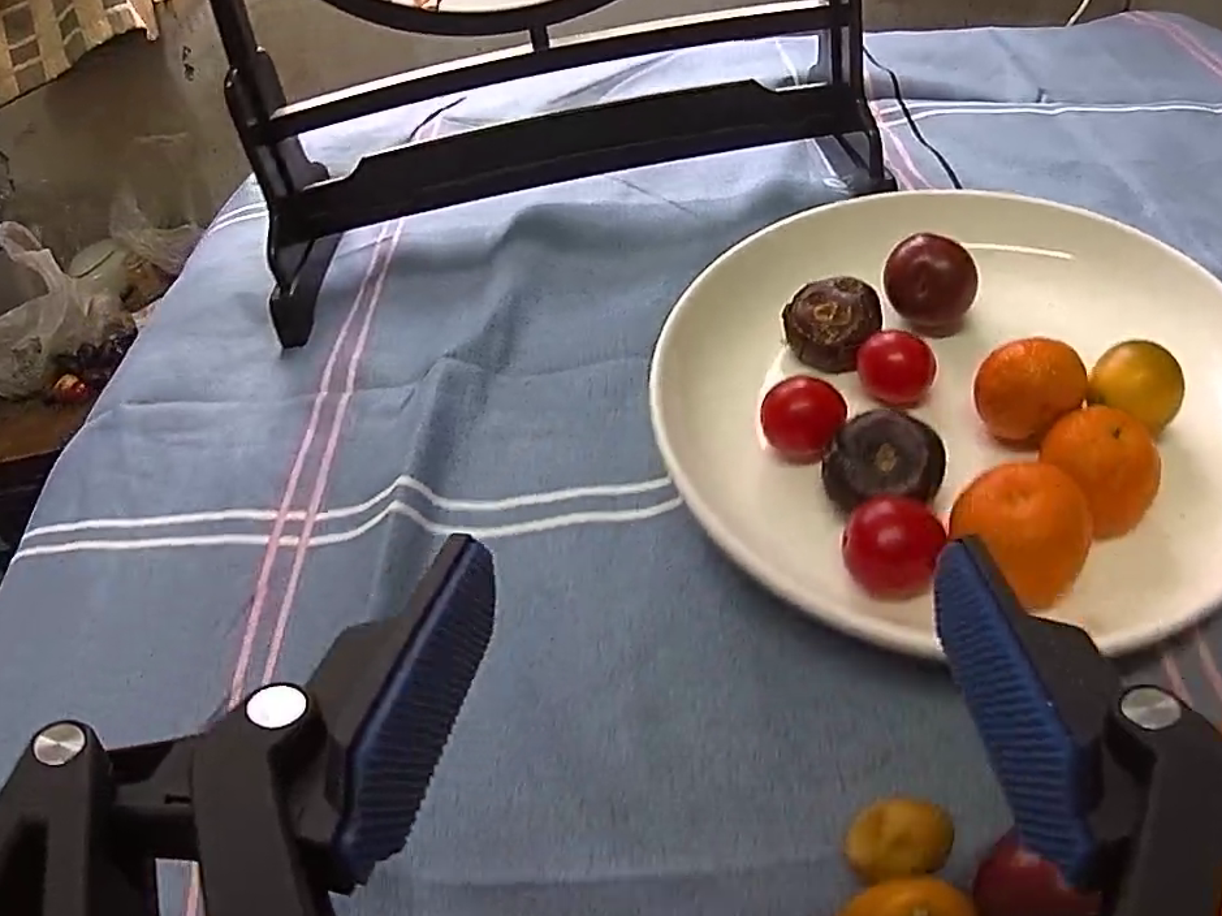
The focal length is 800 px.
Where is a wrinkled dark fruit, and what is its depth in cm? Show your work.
Location: (886, 453)
Edge pixels: (821, 467), (944, 449)
Size in pixels = √((944 - 821)² + (467 - 449)²) = 124 px
Physical size ≈ 4.2 cm
Depth = focal length × physical size / size in pixels = 800 × 4.2 / 124 = 27.1 cm
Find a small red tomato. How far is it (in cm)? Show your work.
Location: (893, 540)
Edge pixels: (873, 595), (908, 498)
Size in pixels = √((908 - 873)² + (595 - 498)²) = 103 px
Physical size ≈ 3.1 cm
Depth = focal length × physical size / size in pixels = 800 × 3.1 / 103 = 24.1 cm
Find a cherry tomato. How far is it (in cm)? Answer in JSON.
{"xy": [893, 358], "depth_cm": 30.0}
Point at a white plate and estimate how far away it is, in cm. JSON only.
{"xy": [1074, 276], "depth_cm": 35.4}
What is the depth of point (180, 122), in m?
1.027
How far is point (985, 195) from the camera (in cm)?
37.9
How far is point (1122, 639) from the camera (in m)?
0.188
